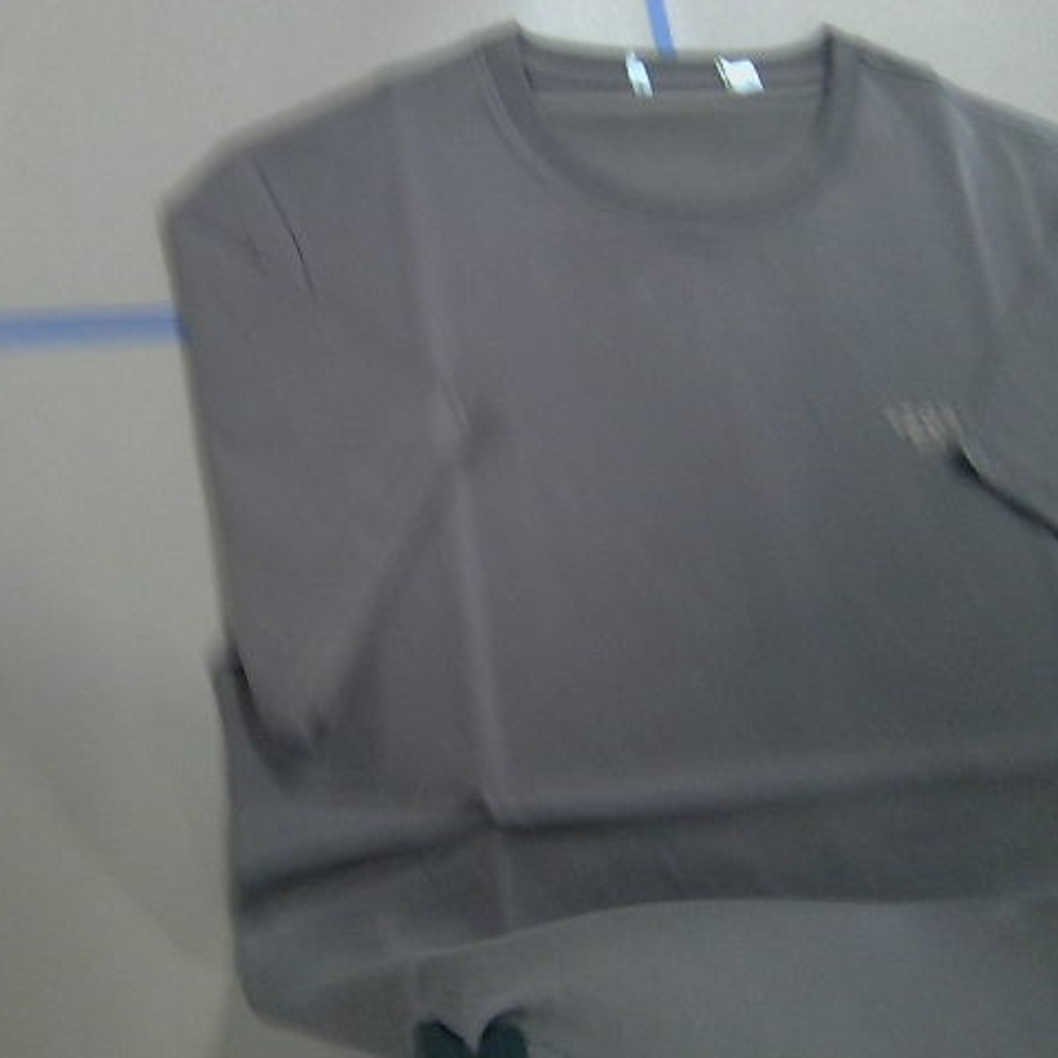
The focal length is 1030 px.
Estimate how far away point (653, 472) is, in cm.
42.0
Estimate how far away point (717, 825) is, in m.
0.384
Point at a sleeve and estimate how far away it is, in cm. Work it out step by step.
Location: (331, 430)
Opposite edges: (203, 462), (464, 419)
Apparent span = sqrt((464 - 203)^2 + (462 - 419)^2) = 265 px
Actual span: about 10.7 cm
Depth = focal length * actual span / apparent span = 1030 * 10.7 / 265 = 41.6 cm
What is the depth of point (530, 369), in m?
0.426
